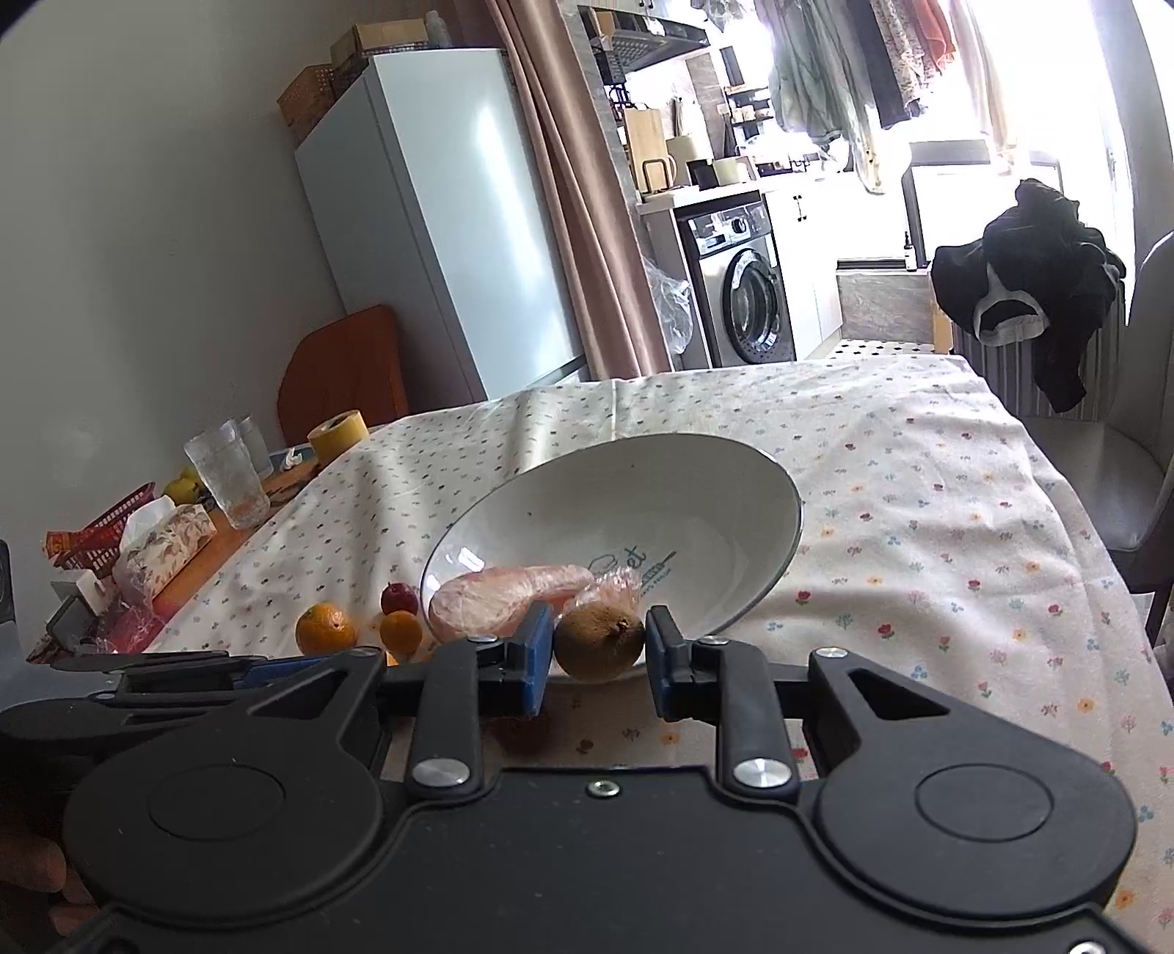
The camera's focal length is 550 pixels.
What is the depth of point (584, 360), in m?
1.385
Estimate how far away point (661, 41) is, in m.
1.616
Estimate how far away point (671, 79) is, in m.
2.240
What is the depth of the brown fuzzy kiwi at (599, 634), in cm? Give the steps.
Physical size ≈ 1.9 cm
Endpoints: (589, 682), (606, 605)
Size in the image = √((606 - 589)² + (682 - 605)²) = 79 px
Depth = focal length × physical size / size in the image = 550 × 1.9 / 79 = 13.2 cm
